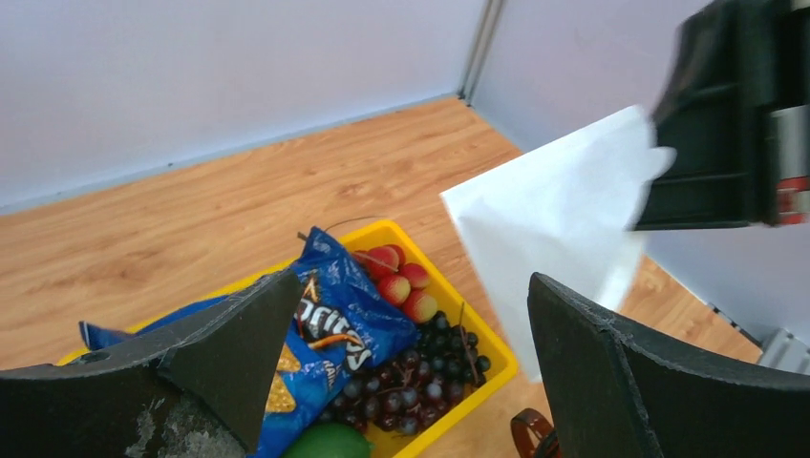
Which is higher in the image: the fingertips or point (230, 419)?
The fingertips are higher in the image.
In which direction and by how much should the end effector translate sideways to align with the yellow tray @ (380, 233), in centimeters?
The TCP must translate sideways to align with the yellow tray @ (380, 233), by 4.0 centimeters left.
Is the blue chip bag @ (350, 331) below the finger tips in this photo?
Yes.
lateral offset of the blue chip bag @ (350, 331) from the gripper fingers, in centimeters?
To line the gripper up with the blue chip bag @ (350, 331), it needs to move 5.7 centimeters left.
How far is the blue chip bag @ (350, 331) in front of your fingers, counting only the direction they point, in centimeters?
Along where the gripper points, the separation between its tips and the blue chip bag @ (350, 331) is 9.0 centimeters.
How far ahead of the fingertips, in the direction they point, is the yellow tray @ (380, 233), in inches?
In the gripper's forward direction, the gap from the tips to the yellow tray @ (380, 233) measures 10.0 inches.
